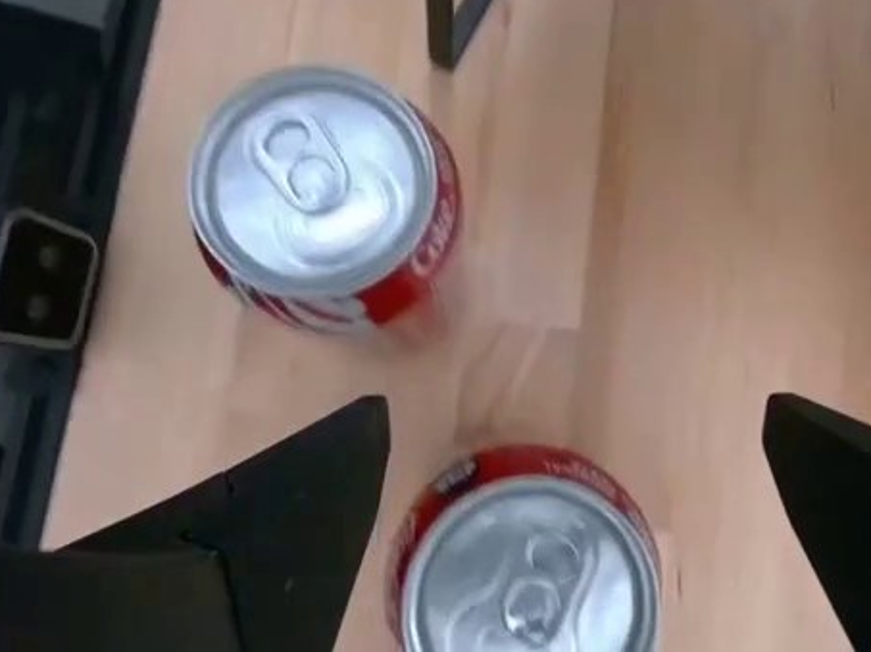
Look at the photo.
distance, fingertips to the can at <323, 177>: 0.079 metres.
